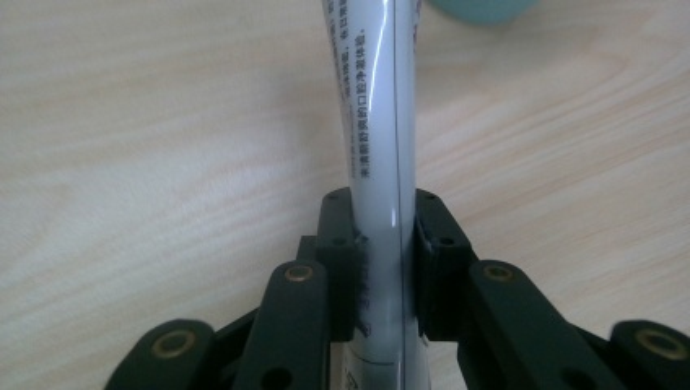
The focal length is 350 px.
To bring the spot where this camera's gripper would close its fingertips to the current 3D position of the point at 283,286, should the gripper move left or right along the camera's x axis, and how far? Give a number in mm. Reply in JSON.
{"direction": "left", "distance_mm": 21}

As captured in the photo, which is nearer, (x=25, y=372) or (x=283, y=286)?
(x=283, y=286)

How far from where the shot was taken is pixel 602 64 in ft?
0.591

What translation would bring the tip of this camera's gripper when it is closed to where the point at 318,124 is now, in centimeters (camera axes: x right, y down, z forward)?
(-2.1, -3.7, 3.2)

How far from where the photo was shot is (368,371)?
90 millimetres

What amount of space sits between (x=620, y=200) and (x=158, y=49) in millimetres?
219

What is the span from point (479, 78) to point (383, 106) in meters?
0.107

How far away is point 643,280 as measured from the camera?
6.65 inches

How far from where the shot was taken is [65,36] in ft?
0.430

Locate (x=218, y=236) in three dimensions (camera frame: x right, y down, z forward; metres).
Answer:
(-0.047, 0.015, 0.132)

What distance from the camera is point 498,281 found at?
0.226 feet

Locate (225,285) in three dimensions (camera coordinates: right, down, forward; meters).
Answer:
(-0.044, 0.033, 0.131)

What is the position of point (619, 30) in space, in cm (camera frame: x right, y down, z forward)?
(14.5, -8.8, 18.5)

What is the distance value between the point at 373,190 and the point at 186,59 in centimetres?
10.3

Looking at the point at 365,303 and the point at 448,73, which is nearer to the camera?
the point at 365,303

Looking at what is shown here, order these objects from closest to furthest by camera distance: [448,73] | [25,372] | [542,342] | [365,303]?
[542,342]
[365,303]
[25,372]
[448,73]

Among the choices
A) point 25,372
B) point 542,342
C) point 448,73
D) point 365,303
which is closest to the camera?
point 542,342

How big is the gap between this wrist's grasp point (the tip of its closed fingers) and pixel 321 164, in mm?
41

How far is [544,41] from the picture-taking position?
6.88 inches

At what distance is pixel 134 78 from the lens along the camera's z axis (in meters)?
0.134

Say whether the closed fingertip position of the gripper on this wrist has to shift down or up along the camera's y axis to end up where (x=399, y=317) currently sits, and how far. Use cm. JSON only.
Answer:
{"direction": "down", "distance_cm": 2.3}

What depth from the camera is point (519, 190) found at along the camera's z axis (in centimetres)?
16.1

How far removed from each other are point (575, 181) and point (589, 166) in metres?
0.012

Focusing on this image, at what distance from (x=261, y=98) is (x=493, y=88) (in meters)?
0.107

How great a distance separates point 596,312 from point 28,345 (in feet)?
0.739

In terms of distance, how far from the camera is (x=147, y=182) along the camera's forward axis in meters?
0.130
